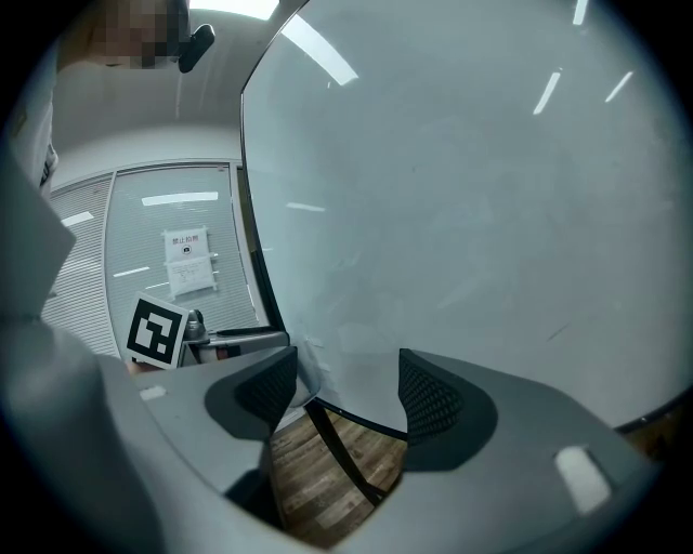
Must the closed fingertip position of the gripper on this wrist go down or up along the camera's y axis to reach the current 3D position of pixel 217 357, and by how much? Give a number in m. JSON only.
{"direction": "down", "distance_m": 0.043}

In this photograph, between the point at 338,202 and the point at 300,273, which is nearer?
the point at 338,202

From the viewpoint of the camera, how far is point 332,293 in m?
0.181

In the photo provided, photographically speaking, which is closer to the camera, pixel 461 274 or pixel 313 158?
pixel 461 274

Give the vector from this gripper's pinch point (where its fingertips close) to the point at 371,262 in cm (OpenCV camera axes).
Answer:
(2.9, -6.3, 3.4)

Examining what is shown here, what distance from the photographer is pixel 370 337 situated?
158mm

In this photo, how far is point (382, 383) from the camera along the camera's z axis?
160 mm

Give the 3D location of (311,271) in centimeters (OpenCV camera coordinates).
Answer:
(-4.3, -0.3, 19.8)

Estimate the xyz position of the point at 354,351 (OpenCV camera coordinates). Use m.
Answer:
(0.009, 0.089, 0.178)

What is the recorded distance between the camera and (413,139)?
3.71 inches

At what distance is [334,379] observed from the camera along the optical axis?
218 millimetres

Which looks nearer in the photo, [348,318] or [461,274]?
[461,274]

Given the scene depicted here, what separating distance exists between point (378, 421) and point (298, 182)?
13.16 inches

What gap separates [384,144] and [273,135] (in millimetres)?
213

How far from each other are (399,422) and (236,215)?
1575 mm

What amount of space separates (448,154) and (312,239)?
0.504 feet

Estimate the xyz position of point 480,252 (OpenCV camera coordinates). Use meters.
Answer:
(0.084, -0.013, 0.086)

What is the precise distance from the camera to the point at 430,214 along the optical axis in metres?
0.102

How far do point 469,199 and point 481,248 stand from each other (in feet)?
0.104

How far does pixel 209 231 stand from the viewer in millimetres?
1032

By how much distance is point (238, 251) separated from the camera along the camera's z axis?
1171 mm

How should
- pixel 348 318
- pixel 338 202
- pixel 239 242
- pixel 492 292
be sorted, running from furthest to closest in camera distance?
pixel 239 242, pixel 348 318, pixel 338 202, pixel 492 292

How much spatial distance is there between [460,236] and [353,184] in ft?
0.321

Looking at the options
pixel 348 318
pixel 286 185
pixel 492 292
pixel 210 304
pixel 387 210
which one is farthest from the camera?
pixel 210 304

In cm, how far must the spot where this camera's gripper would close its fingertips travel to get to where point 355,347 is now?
7.8

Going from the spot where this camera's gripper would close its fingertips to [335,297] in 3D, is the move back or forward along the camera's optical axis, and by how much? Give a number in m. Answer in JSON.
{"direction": "forward", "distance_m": 0.073}

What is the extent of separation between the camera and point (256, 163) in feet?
0.837
